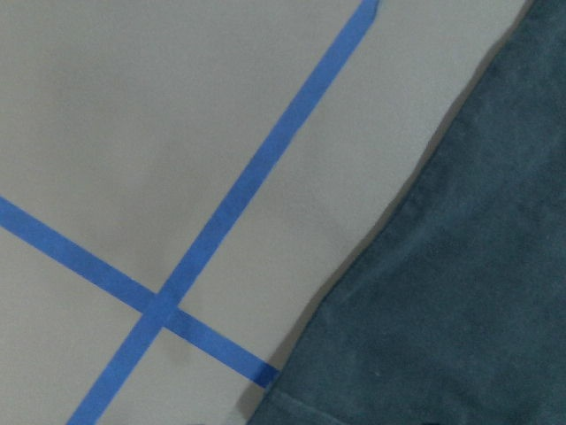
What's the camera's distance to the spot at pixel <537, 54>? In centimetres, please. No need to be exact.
It's 19 cm away.

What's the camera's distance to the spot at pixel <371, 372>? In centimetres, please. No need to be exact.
It's 19 cm away.

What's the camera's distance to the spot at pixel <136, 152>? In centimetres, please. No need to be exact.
It's 17 cm away.

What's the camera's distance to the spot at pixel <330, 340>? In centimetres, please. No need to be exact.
It's 18 cm away.

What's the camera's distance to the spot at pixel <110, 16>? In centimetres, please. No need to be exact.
It's 17 cm away.

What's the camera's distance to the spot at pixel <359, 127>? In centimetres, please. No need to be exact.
It's 19 cm away.

